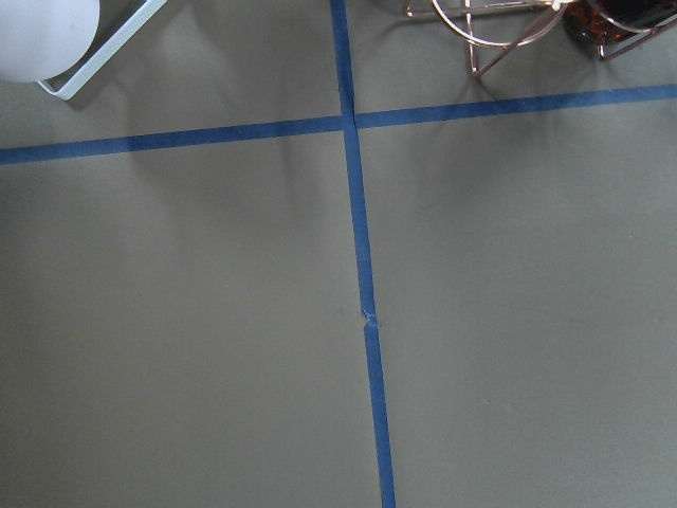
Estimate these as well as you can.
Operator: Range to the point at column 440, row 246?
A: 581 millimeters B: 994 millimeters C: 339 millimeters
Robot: C
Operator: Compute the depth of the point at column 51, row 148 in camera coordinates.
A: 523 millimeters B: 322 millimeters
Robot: B
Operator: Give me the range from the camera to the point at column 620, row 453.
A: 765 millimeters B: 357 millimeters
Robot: B
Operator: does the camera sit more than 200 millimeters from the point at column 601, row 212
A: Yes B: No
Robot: A
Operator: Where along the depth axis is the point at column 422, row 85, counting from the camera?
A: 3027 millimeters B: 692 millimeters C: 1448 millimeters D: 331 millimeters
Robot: D
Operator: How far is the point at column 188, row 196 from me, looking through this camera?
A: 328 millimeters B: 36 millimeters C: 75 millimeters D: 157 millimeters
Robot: A
